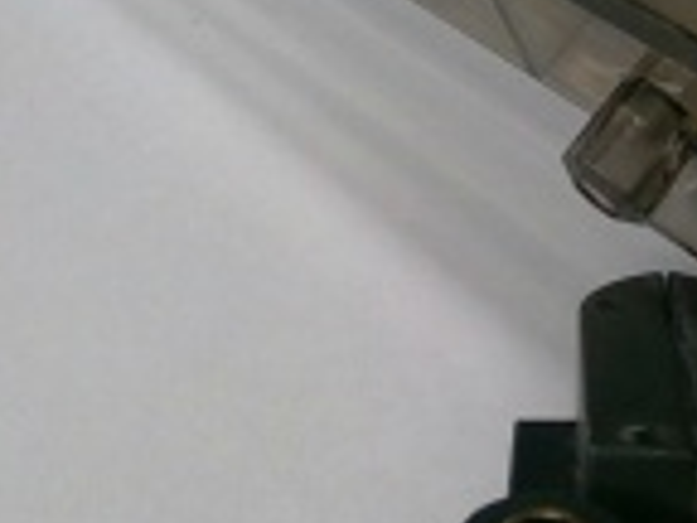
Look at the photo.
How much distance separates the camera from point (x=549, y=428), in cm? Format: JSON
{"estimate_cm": 8.5}
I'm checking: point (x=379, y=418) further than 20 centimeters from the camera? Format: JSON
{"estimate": false}
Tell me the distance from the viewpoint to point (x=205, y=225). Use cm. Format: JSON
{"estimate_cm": 14.1}
